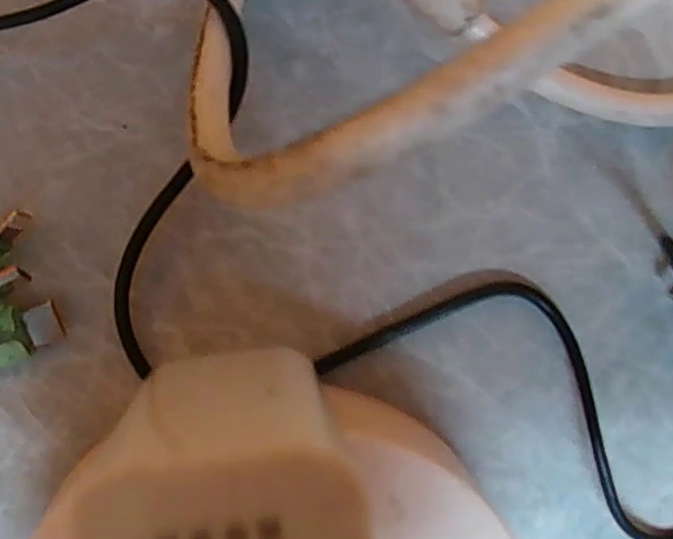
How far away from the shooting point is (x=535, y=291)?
0.149 metres

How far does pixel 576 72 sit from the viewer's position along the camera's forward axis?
0.147 m

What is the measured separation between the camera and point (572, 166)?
0.149m

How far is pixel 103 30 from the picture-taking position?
0.435 ft

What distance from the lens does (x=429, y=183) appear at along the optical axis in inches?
5.69

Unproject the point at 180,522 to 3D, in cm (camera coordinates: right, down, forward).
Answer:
(-1.4, 2.4, 6.7)

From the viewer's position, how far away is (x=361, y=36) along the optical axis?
0.140 m

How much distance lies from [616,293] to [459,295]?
0.123 feet

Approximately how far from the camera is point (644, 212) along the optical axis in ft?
0.500

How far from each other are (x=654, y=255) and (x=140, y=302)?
0.110 meters

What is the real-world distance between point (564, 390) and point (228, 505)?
105 mm

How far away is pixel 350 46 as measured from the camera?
14.0 cm

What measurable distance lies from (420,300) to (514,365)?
2.5 centimetres

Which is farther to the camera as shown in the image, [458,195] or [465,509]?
[458,195]

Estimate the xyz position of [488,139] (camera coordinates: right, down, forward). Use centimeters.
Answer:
(3.1, -2.5, 14.5)

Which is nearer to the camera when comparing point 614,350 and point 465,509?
point 465,509
